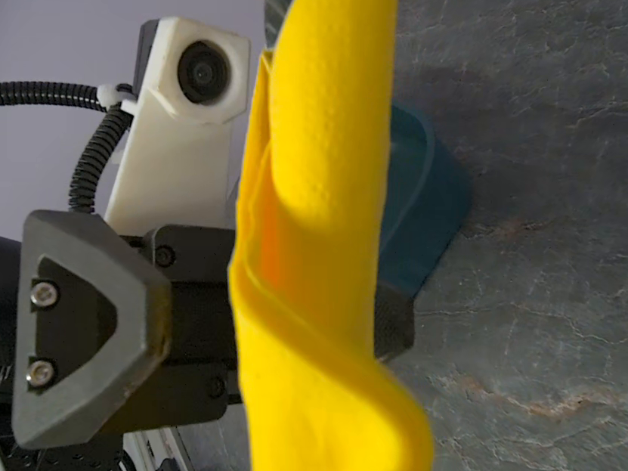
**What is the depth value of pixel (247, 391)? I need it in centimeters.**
I'd estimate 7.9cm.

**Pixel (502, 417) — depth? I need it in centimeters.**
30.7cm from the camera.

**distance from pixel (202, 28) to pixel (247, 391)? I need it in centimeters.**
It comes to 14.4cm.

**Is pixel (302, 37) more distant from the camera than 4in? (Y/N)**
N.

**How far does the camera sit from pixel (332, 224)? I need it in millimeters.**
Roughly 82mm.

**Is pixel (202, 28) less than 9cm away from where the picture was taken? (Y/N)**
N.

